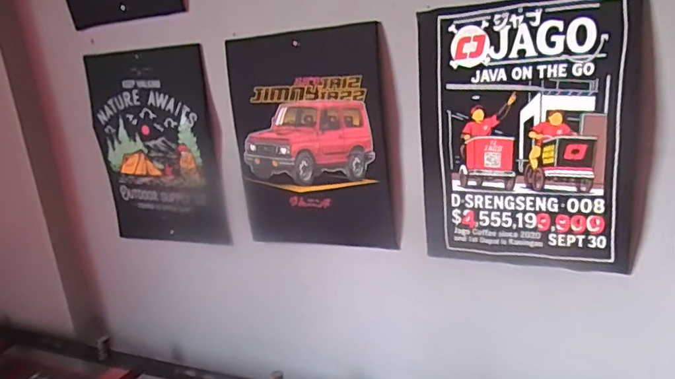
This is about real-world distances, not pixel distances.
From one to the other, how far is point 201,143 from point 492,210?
57.5 centimetres

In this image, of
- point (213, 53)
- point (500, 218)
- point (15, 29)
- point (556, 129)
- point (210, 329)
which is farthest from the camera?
point (210, 329)

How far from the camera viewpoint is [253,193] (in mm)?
949

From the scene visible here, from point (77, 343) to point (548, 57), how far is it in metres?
1.262

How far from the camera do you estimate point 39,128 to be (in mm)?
1111

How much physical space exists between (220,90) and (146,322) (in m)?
0.666

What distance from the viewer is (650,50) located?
63.8cm

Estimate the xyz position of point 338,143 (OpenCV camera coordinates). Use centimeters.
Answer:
(0.2, -8.0, 85.2)

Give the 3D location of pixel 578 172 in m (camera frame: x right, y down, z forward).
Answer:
(0.348, -0.025, 0.709)

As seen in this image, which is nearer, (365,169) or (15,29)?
(365,169)

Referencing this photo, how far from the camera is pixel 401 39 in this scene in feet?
2.524

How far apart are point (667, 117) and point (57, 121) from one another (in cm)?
120.9

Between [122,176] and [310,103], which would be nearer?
[310,103]

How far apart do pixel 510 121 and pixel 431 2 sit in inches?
8.44

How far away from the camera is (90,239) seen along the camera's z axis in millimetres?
1245

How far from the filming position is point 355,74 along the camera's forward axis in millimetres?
810

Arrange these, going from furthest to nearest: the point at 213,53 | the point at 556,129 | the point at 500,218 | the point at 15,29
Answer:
the point at 15,29
the point at 213,53
the point at 500,218
the point at 556,129

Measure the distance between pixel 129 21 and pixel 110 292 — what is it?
0.675m

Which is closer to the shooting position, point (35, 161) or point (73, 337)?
point (35, 161)

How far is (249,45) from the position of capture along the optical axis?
88.7 centimetres

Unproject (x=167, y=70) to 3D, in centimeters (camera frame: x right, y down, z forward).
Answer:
(-33.7, -23.5, 97.1)

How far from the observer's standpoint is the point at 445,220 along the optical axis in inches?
31.90

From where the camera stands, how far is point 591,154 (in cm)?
69.2
